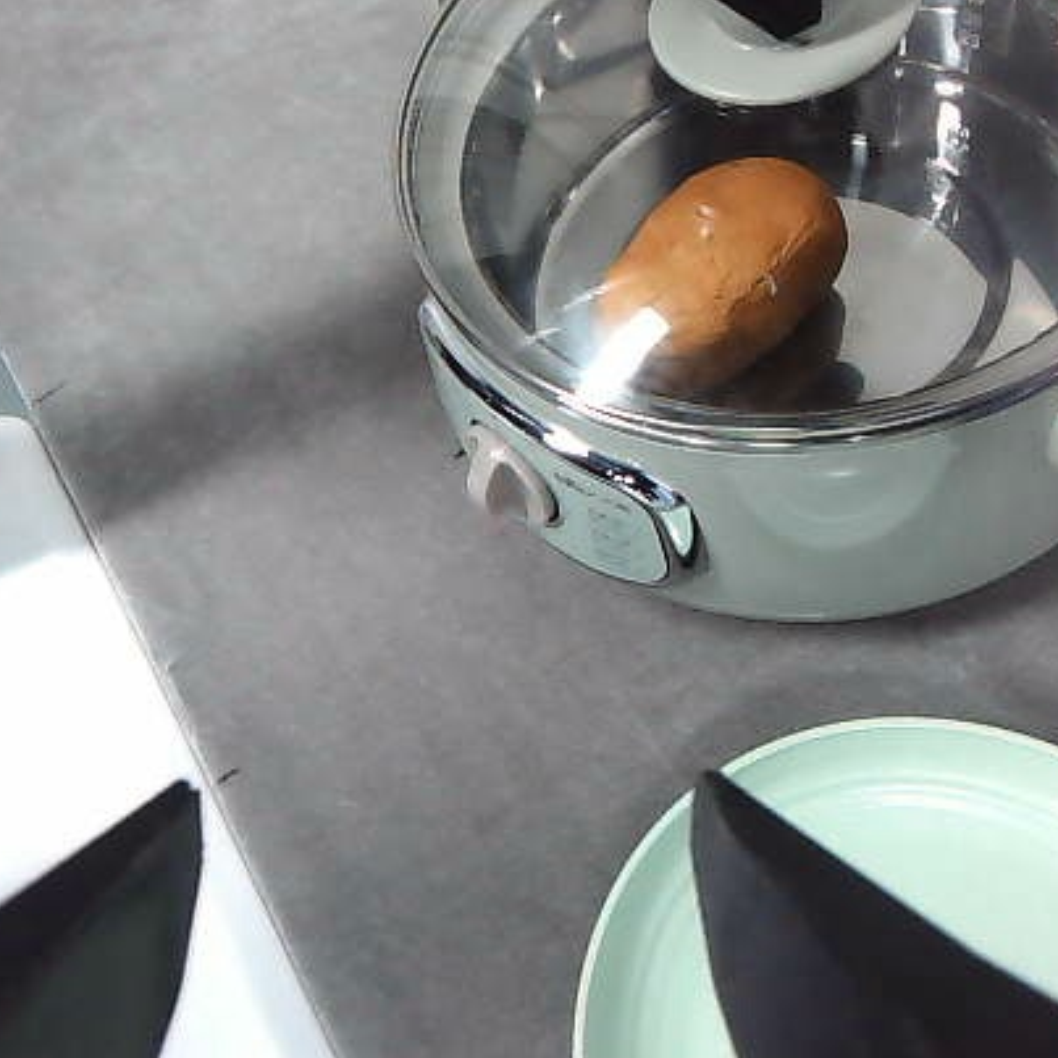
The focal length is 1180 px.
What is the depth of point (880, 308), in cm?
43.0
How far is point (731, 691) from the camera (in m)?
0.42
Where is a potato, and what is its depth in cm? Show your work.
Location: (723, 269)
Opposite edges: (647, 215), (777, 345)
Size in the image = √((777 - 647)² + (345 - 215)²) = 184 px
Real size ≈ 6.0 cm
Depth = focal length × real size / size in the image = 1180 × 6.0 / 184 = 38.5 cm
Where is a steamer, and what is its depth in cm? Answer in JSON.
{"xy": [815, 431], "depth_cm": 30.1}
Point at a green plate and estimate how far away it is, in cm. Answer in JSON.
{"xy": [1030, 883], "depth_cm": 35.8}
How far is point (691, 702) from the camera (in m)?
0.42
